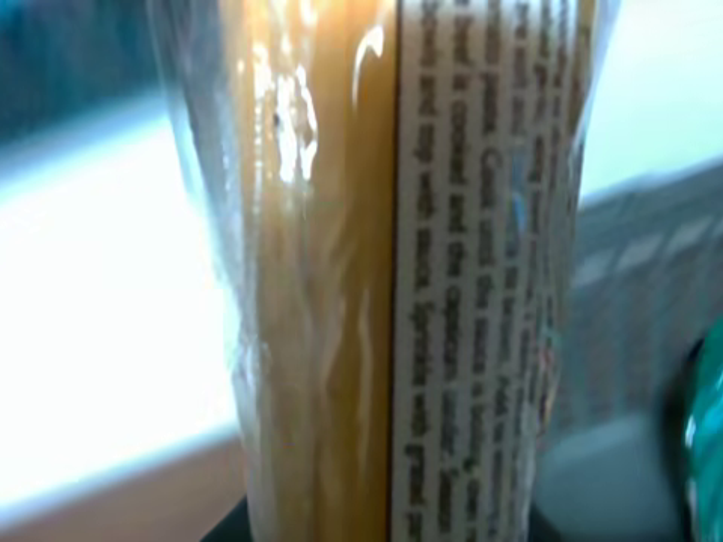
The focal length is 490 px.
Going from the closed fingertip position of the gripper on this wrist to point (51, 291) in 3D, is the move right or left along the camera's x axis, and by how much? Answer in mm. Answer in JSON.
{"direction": "left", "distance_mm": 293}

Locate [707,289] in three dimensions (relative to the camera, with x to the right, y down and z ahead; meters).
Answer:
(0.273, 0.015, 0.366)

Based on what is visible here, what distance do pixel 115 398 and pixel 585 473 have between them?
50.6cm

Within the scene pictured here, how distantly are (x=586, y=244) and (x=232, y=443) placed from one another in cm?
49.4

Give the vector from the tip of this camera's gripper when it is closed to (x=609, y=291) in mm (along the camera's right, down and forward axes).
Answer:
(180, -19, 258)

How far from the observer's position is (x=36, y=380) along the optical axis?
53.6 cm

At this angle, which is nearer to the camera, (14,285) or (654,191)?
(654,191)

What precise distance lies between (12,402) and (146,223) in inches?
11.40

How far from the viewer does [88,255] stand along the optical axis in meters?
0.452

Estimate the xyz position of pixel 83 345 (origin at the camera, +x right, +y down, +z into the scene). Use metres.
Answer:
(-0.285, 0.077, 0.520)

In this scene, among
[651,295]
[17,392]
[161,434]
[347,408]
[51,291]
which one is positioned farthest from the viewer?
[161,434]

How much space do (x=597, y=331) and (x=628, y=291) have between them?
4.2cm

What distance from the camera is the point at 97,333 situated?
0.514 m

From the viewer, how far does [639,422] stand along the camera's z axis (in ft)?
1.462

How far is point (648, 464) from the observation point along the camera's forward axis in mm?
423

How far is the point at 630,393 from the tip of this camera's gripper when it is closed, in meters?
0.416

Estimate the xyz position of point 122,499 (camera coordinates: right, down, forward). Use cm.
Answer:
(-29.3, 28.2, 61.9)

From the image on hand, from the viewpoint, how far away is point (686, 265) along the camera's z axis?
348 mm

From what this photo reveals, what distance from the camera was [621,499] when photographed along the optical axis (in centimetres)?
41.2

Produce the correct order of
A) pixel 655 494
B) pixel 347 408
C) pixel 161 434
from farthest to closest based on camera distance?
pixel 161 434 > pixel 655 494 > pixel 347 408

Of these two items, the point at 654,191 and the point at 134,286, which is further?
the point at 134,286

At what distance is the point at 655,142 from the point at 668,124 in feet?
0.040

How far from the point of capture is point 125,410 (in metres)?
0.586

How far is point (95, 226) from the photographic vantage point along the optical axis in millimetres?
432

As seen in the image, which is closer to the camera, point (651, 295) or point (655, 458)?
point (651, 295)

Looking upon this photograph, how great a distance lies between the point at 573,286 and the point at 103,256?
1.319ft

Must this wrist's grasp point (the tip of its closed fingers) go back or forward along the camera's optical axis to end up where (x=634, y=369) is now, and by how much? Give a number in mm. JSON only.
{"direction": "forward", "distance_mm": 313}
